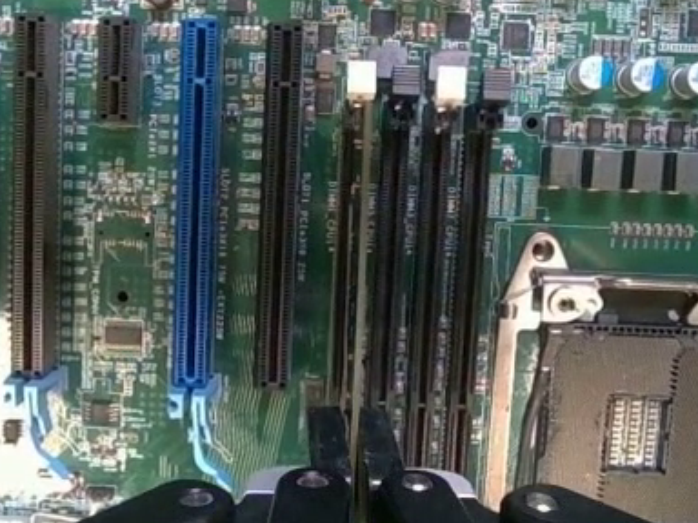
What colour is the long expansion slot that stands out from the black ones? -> Blue
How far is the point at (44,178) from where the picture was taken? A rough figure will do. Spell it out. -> Seventeen centimetres
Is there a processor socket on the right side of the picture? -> Yes, a processor socket is partly visible on the right.
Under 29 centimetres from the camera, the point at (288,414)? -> Yes
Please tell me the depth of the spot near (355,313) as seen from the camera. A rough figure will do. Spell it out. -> Eighteen centimetres
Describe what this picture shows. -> A black gripper holds a thin upright board over the memory slots of a green computer motherboard, with expansion slots to the left and a processor socket to the right.
